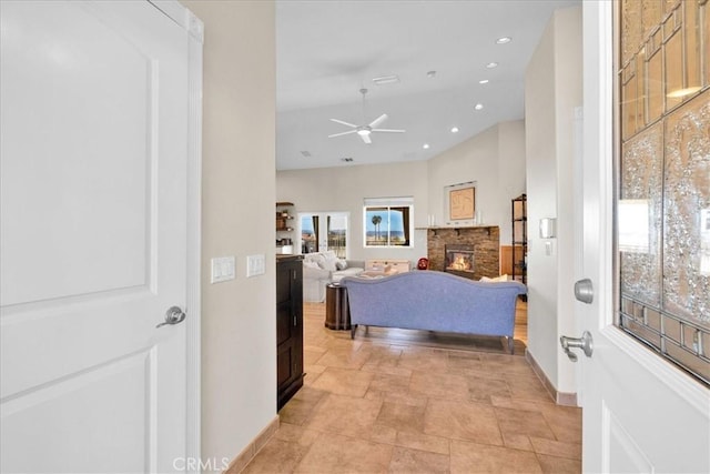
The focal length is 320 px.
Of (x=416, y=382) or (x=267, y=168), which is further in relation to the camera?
(x=416, y=382)

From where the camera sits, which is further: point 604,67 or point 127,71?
point 127,71

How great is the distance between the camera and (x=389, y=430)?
2.05 m

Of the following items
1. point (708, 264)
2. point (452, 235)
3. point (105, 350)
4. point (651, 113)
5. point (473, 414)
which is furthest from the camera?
point (452, 235)

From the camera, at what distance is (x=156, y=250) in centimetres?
119

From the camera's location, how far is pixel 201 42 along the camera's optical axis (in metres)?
1.42

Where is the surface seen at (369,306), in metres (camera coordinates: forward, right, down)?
(3.84, 0.18, 0.83)

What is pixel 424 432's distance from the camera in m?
2.03

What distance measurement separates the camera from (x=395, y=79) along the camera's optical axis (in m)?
4.46

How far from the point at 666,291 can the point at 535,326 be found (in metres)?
2.73

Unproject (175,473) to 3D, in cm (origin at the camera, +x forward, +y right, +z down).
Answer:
(127, -71, 93)

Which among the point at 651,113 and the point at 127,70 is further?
the point at 127,70

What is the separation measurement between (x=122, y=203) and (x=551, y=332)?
2.92 meters

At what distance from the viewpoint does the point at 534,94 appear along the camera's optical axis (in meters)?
3.07

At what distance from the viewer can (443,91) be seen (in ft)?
16.6

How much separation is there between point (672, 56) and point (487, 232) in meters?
6.77

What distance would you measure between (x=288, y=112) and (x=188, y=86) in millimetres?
4939

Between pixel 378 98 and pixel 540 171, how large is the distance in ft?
10.5

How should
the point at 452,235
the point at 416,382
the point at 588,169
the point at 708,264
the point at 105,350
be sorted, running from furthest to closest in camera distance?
the point at 452,235
the point at 416,382
the point at 105,350
the point at 588,169
the point at 708,264

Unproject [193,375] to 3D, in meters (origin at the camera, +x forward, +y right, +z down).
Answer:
(1.36, -0.68, 0.59)

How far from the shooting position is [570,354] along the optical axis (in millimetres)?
824

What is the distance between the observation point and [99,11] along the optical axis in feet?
3.26

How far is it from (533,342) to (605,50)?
9.75ft
